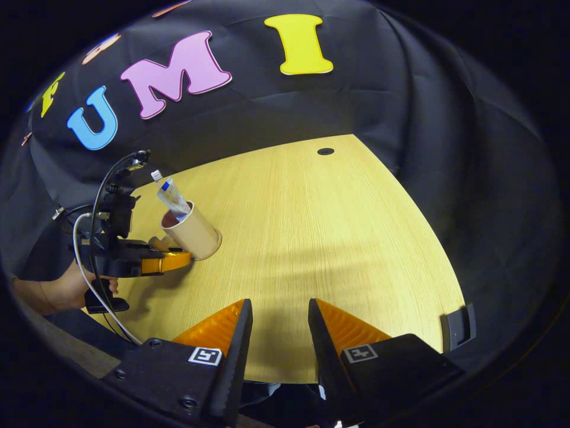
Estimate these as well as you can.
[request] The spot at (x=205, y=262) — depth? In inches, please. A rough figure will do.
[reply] 13 inches
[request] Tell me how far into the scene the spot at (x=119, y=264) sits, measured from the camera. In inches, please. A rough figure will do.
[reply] 6 inches
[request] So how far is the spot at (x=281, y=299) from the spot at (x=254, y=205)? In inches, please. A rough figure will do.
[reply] 10 inches
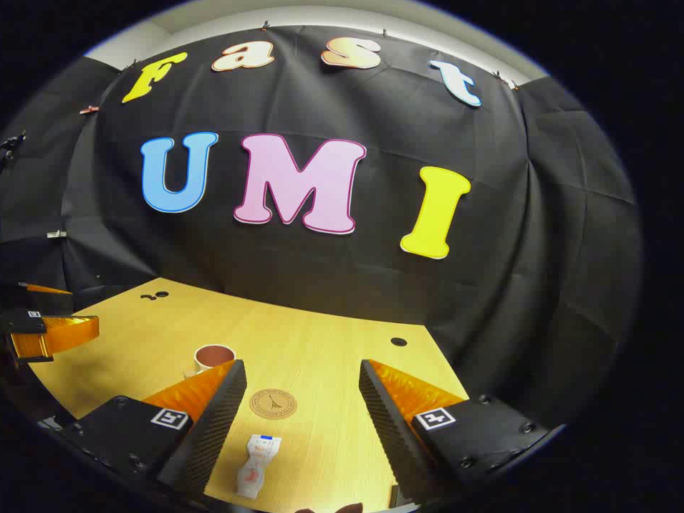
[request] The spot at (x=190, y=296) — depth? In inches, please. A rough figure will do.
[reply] 26 inches
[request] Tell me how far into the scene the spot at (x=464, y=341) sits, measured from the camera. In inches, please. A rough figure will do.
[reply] 30 inches
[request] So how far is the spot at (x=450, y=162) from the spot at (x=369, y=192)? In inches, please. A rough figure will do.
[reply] 11 inches
